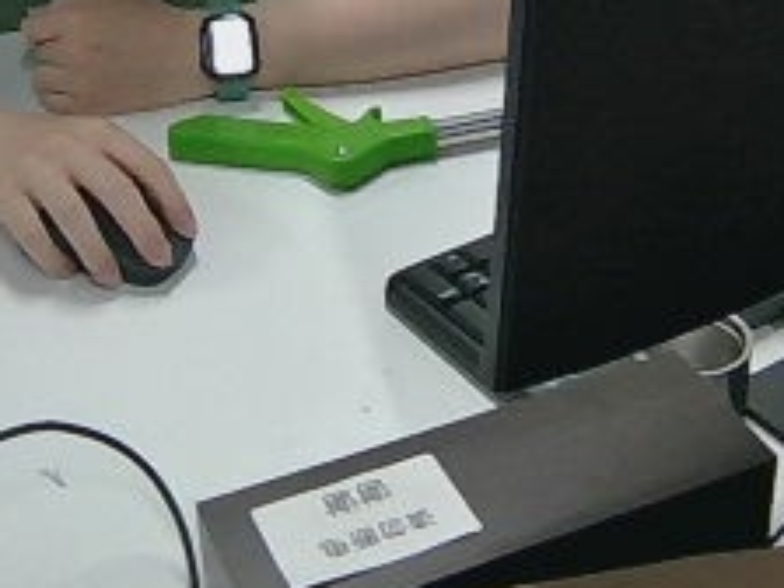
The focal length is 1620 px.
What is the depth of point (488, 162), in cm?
99.9
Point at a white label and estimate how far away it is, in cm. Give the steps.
Position in the image: (397, 512)
Edge pixels: (270, 552), (456, 490)
Apparent size = √((456 - 270)² + (552 - 490)²) = 196 px
Physical size ≈ 7.8 cm
Depth = focal length · physical size / apparent size = 1620 · 7.8 / 196 = 64.5 cm
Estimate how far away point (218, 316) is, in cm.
86.6
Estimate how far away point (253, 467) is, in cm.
76.5
